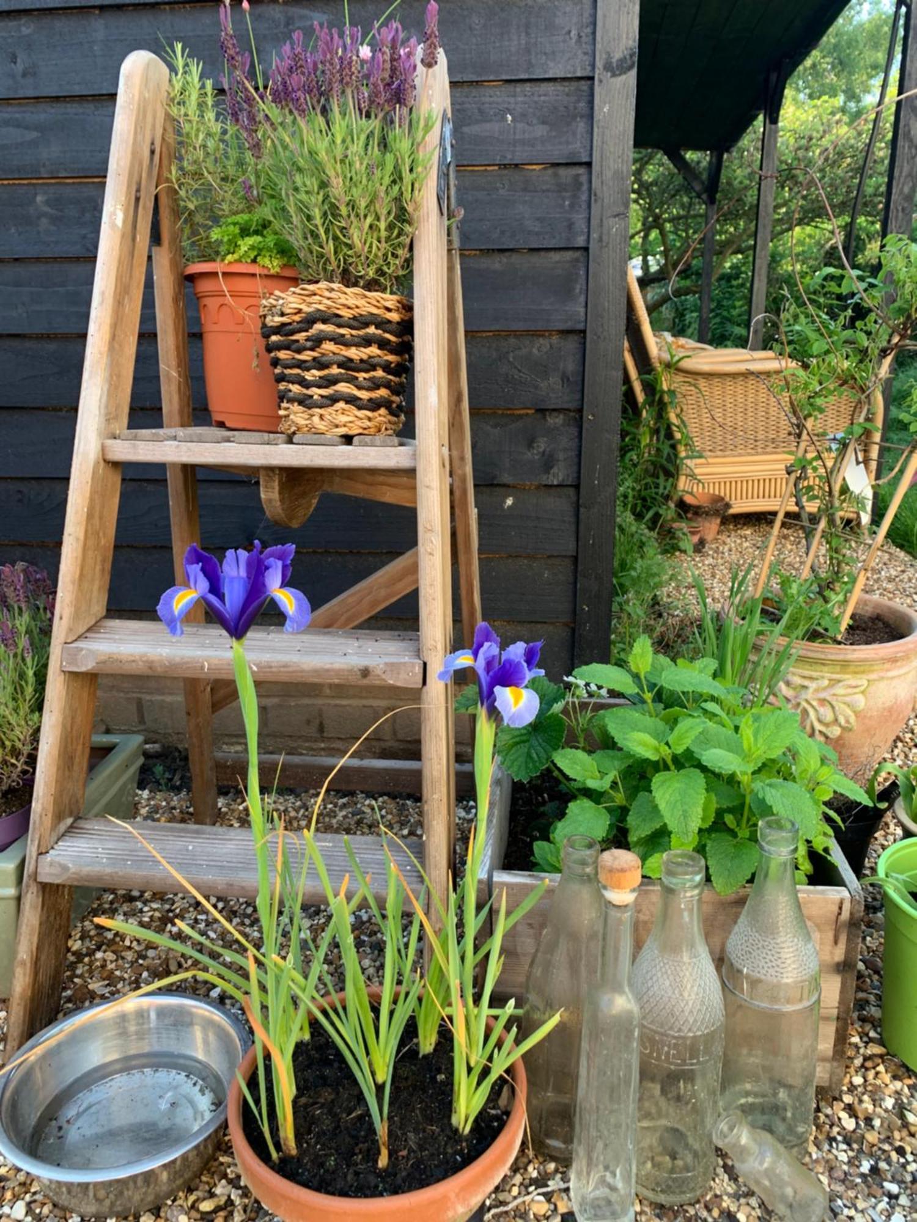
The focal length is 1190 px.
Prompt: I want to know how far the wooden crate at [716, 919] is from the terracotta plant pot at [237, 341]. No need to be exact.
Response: 74 centimetres

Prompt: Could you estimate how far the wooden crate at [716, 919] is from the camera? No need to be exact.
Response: 111 centimetres

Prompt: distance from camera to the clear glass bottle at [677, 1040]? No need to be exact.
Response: 101 centimetres

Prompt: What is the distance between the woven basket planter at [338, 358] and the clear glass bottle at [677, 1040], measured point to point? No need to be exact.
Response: 69 centimetres

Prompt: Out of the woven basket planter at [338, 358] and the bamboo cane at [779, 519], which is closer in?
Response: the woven basket planter

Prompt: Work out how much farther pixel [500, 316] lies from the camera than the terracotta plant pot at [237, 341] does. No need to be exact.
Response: 38 centimetres

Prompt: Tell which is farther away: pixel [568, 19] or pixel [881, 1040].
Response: pixel [568, 19]

